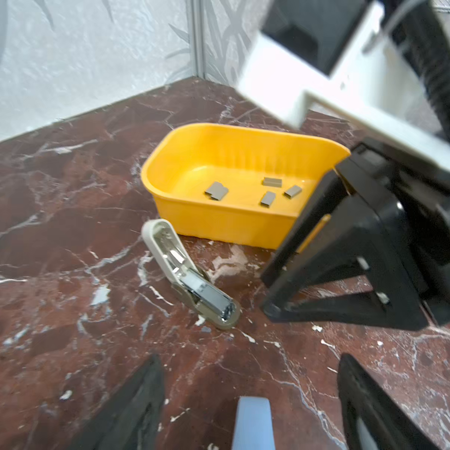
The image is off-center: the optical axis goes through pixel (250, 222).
<question>Taking the point where the gripper's fingers meet when closed as the origin, give the x, y, z location of the beige stapler in inches along the camera axes, x right, y down, z forward.</question>
<answer>(-2.1, -0.2, 5.5)</answer>
